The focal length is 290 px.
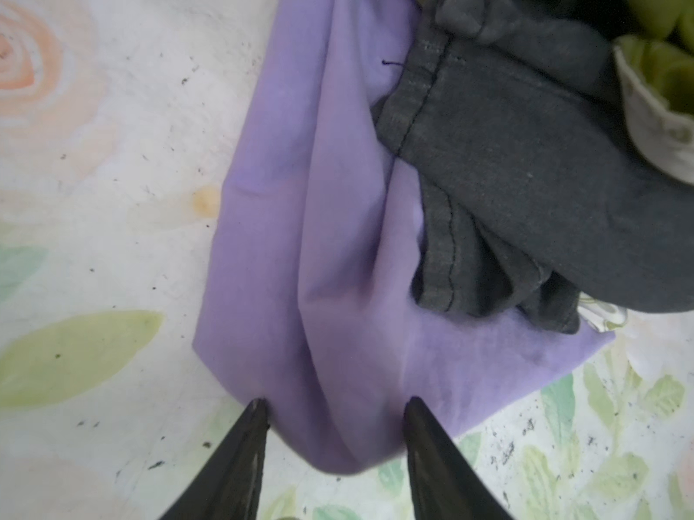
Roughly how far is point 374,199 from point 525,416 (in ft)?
0.52

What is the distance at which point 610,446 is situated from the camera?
7.99 inches

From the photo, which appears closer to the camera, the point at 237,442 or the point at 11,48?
the point at 237,442

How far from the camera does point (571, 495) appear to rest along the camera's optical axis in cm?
18.7

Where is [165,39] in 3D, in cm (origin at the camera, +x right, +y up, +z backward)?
(-7.5, 8.5, -11.5)

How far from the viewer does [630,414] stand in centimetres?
21.3

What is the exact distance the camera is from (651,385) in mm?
223

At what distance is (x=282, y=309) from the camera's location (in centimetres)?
10.1

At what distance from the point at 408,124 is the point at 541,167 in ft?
0.17

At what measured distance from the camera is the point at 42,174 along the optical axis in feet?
0.33

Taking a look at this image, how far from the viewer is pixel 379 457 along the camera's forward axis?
9.0 centimetres

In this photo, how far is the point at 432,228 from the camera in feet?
0.39

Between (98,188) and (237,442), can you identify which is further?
(98,188)

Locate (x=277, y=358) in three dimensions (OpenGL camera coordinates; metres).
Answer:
(-0.023, -0.031, -0.098)

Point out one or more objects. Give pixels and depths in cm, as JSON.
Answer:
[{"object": "cloth", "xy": [314, 270], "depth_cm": 9.6}]

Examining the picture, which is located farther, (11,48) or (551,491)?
(551,491)

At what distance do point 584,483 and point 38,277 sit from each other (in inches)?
11.82

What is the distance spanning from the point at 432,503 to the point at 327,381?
39 mm
